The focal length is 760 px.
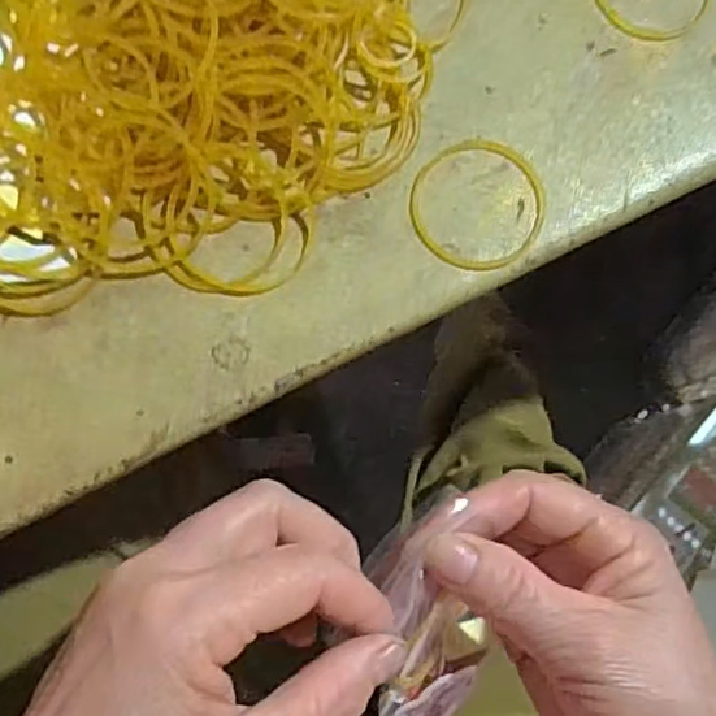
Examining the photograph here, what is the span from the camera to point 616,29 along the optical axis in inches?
11.79

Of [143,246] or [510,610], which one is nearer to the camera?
[510,610]

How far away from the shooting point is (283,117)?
0.272 m

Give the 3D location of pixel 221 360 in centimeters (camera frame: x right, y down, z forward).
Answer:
(-4.6, 0.1, 26.2)

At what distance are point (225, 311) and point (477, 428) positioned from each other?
1.354 ft

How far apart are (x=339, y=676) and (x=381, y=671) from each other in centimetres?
1.7

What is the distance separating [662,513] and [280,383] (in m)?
0.826

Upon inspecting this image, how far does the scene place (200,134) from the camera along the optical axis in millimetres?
263

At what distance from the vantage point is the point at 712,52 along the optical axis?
0.986ft

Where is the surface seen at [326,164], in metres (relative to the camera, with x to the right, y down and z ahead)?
(-0.010, -0.066, 0.272)

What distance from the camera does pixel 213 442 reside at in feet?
2.718

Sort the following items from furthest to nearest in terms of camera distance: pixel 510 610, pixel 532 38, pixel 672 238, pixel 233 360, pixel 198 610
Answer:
pixel 672 238
pixel 532 38
pixel 233 360
pixel 510 610
pixel 198 610

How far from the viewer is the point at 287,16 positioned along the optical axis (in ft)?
0.899

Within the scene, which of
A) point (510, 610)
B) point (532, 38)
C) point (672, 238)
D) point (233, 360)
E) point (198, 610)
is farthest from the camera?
point (672, 238)

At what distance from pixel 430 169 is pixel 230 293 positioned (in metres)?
0.085

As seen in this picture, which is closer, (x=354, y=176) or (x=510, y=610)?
(x=510, y=610)

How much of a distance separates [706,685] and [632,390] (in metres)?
0.865

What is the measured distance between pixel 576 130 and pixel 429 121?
0.056 metres

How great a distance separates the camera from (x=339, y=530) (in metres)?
0.246

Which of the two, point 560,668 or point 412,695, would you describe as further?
point 412,695

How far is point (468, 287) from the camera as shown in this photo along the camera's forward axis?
0.276 m

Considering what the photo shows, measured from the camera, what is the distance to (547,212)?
0.921 feet

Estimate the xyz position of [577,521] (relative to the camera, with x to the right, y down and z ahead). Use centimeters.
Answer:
(7.2, 5.4, 24.2)
